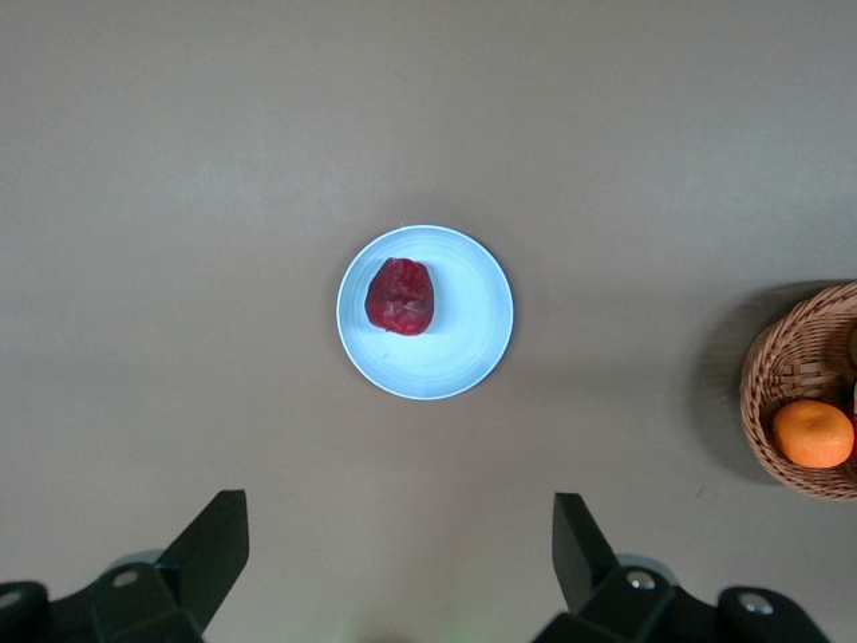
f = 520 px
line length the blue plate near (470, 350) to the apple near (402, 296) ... 0.123 m.
